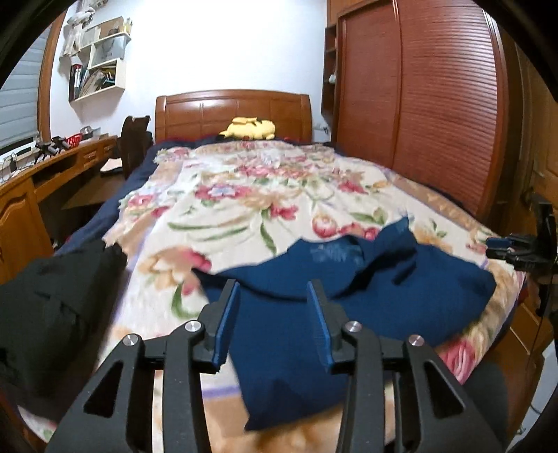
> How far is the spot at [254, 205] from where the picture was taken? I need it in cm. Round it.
66 cm
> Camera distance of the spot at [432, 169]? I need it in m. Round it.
0.88 m
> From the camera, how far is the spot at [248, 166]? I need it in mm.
1104 mm
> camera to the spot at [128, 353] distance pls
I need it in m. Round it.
0.06 m
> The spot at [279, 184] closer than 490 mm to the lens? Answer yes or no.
No
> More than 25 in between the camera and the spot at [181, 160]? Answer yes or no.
Yes
